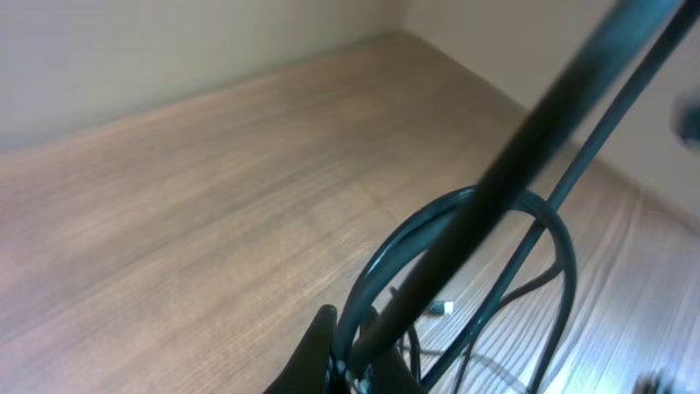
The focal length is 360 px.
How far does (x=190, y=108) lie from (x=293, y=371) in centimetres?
58.0

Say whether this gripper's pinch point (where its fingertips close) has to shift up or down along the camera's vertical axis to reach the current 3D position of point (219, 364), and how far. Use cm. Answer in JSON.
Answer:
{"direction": "down", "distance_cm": 13.2}

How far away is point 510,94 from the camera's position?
79.4cm

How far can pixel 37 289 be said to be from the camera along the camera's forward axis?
0.355 m

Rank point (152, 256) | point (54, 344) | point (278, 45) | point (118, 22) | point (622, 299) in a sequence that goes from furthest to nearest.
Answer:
point (278, 45), point (622, 299), point (118, 22), point (152, 256), point (54, 344)

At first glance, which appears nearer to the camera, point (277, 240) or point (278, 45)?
point (277, 240)

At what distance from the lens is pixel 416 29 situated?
88.4 centimetres

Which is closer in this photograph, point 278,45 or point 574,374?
point 574,374

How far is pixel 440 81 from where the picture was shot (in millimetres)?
777

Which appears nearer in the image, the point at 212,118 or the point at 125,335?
the point at 125,335

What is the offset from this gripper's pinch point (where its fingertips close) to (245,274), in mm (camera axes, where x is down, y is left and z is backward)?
(55, 121, -317)

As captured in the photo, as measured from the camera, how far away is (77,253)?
1.264 feet

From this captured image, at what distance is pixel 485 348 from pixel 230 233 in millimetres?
339

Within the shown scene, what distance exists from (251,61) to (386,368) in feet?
2.163

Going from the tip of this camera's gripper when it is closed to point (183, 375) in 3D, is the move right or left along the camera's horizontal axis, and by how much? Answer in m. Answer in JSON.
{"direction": "left", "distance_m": 0.159}

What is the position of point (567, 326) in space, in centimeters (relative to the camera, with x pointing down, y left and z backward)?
(17.0, -28.6, -46.3)

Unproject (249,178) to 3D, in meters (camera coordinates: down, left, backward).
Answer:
(-0.027, 0.142, -0.499)

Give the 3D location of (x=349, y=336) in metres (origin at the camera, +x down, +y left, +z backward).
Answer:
(0.031, 0.000, -0.078)

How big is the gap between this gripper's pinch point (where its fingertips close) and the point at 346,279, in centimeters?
34.8

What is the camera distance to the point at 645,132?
0.646 m

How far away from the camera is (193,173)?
485 millimetres

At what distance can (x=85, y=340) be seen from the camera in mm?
337

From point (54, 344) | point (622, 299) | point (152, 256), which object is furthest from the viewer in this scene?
point (622, 299)

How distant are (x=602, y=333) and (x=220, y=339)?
483mm

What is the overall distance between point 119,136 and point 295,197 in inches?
10.38

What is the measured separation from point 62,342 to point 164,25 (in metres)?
0.405

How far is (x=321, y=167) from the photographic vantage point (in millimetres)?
542
